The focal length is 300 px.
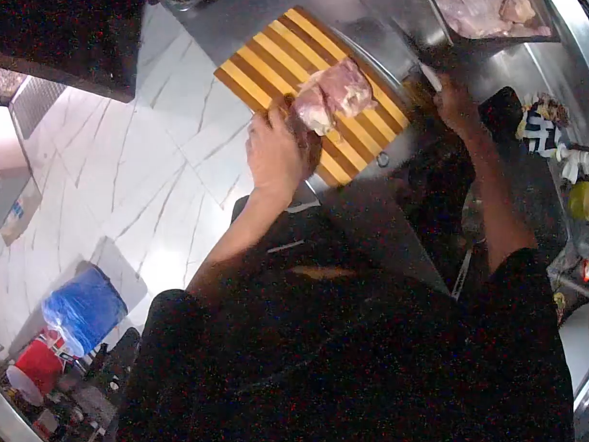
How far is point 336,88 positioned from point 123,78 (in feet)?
4.197

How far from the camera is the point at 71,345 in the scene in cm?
99.6

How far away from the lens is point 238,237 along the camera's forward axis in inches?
14.48

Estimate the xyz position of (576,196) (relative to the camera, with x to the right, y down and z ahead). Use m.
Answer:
(0.787, -0.087, 0.541)

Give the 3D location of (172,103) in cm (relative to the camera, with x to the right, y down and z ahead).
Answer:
(-57.2, -55.6, 122.2)

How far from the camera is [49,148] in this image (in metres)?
1.261

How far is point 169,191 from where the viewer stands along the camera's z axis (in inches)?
51.52

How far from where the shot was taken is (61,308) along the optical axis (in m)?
1.007

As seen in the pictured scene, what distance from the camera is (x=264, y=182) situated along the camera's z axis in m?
0.377

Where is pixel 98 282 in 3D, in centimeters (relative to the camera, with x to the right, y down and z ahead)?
(-106.7, 31.2, 131.7)

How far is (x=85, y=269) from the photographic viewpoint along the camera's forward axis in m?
1.313

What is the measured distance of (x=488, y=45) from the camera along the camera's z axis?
476mm

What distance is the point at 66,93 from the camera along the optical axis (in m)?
1.150
